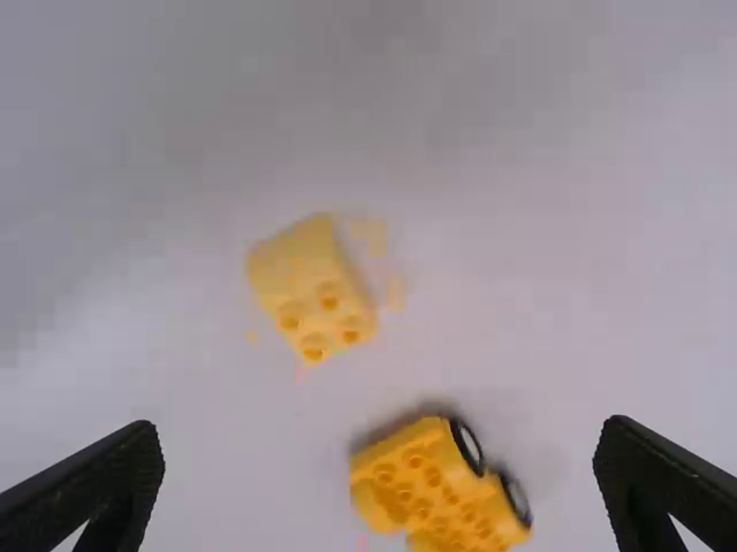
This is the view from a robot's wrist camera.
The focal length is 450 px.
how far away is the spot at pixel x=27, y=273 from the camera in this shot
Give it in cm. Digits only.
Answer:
17.2
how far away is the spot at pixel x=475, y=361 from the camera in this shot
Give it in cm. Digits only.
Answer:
19.7
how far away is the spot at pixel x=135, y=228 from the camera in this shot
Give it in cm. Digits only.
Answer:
16.5
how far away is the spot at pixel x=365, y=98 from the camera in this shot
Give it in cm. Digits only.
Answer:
14.7
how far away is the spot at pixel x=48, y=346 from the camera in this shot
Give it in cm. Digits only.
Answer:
18.8
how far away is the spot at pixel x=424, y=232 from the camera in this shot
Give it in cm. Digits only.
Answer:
16.9
